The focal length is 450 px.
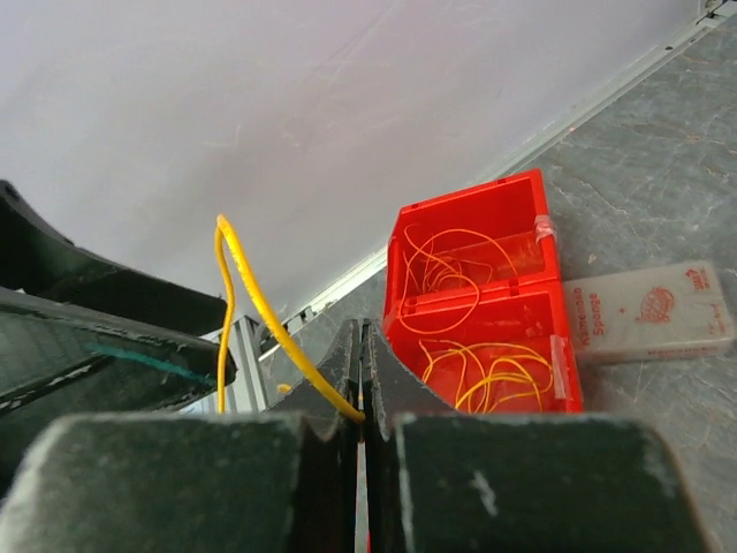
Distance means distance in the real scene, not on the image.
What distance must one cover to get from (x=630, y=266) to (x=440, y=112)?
267 mm

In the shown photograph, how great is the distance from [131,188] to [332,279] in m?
0.279

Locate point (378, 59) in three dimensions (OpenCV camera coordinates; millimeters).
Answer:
(12, -223, 458)

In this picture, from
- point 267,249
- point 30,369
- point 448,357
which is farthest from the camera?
point 267,249

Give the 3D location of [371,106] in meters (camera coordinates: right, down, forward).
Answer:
(0.005, -0.186, 0.489)

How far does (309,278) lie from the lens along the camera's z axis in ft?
2.042

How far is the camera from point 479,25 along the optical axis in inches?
18.55

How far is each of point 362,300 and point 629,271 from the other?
279mm

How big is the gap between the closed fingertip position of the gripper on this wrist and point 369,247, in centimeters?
47.7

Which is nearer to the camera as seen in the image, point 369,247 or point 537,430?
point 537,430

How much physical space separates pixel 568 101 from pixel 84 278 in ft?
1.922

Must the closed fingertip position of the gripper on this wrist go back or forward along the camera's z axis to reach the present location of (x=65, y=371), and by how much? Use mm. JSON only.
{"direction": "back", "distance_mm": 25}

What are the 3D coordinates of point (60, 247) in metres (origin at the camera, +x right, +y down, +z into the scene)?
(-0.137, -0.013, 0.199)

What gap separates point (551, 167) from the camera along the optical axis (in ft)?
1.639

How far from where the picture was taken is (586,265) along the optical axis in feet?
1.381

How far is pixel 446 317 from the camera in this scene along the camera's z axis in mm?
387

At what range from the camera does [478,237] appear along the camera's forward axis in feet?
1.586

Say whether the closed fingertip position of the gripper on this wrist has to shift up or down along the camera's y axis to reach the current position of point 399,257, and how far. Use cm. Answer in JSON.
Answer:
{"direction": "up", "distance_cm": 3.9}

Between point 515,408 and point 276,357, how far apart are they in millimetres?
299

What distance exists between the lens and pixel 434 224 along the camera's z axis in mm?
477

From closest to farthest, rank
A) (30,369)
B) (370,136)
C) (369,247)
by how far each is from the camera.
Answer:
(30,369) → (370,136) → (369,247)

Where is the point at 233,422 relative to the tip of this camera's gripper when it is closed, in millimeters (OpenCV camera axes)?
(-8, -7, -114)

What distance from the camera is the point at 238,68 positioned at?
0.417m

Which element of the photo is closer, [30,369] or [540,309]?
[30,369]

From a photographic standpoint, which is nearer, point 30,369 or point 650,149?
point 30,369

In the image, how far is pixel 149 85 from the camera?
0.400 meters

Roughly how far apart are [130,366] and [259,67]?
370 mm
